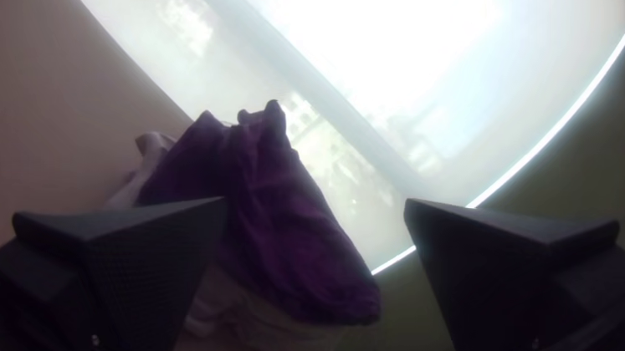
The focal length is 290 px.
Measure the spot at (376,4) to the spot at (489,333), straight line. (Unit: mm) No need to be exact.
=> 617
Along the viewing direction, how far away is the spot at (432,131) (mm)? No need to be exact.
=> 654
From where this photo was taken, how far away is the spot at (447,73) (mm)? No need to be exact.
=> 583
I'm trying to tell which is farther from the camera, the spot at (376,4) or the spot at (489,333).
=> spot at (376,4)
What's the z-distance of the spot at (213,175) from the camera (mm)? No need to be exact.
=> 250
